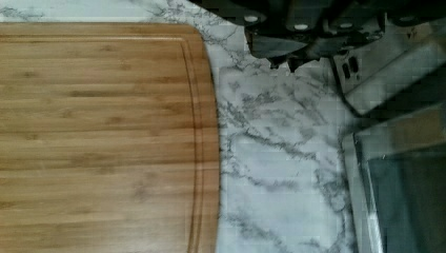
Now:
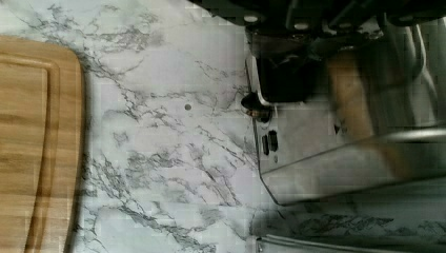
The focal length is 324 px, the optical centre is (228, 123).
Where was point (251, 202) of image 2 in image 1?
[336, 121]
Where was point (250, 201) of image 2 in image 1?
[335, 120]
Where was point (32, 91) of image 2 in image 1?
[174, 59]
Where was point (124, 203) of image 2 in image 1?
[247, 130]
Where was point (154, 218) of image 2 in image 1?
[268, 138]
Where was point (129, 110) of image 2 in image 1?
[236, 65]
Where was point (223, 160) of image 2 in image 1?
[309, 93]
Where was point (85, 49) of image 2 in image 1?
[196, 25]
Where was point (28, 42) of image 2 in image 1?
[163, 25]
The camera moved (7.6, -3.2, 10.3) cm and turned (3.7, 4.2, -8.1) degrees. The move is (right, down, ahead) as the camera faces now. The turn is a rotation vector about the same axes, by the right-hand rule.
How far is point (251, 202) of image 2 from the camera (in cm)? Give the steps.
Same point in image 1: (336, 121)
Lens distortion: small
With the camera's turn undone = (336, 121) rotated by (-3.7, -4.2, 8.1) degrees = (308, 155)
Parallax in x = 308 - 251 = 57 px
Pixels from centre = 308 - 228 = 80 px
Depth = (focal length × move right - pixels from centre × move ahead) / parallax = (324 × 7.6 - 80 × 10.3) / 57 = (2462.4 - 824) / 57 = 1638.4 / 57 = 28.7 cm
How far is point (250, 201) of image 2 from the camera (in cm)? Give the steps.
Same point in image 1: (335, 120)
Lens distortion: small
With the camera's turn undone = (335, 120) rotated by (-3.7, -4.2, 8.1) degrees = (307, 154)
Parallax in x = 307 - 250 = 57 px
Pixels from centre = 307 - 228 = 79 px
Depth = (focal length × move right - pixels from centre × move ahead) / parallax = (324 × 7.6 - 79 × 10.3) / 57 = (2462.4 - 813.7) / 57 = 1648.7 / 57 = 28.9 cm
